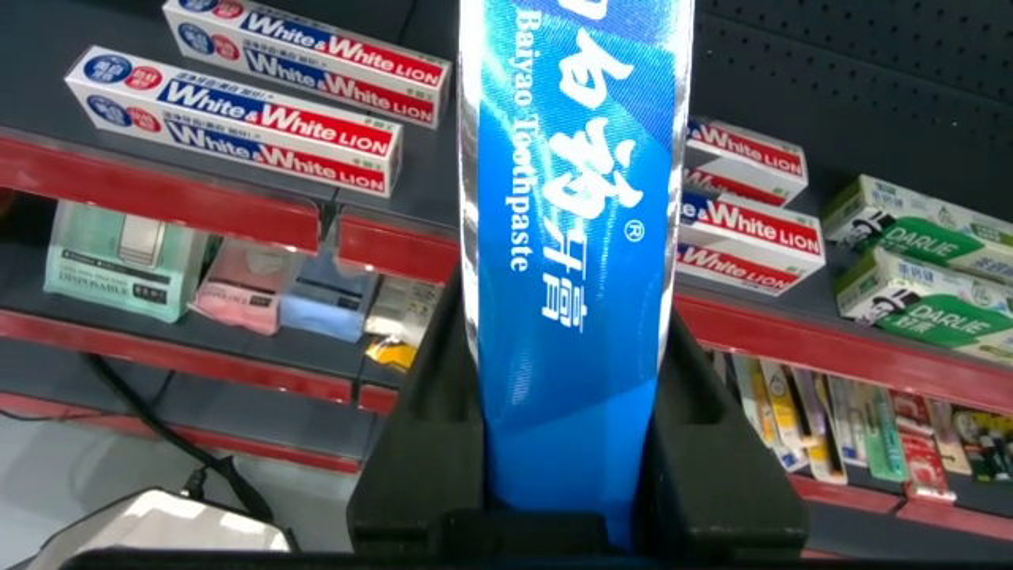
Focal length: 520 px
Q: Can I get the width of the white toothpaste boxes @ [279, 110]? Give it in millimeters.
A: 54 mm
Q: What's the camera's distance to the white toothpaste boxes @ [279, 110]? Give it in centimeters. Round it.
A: 36 cm
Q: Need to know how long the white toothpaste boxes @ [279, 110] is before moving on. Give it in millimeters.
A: 219 mm
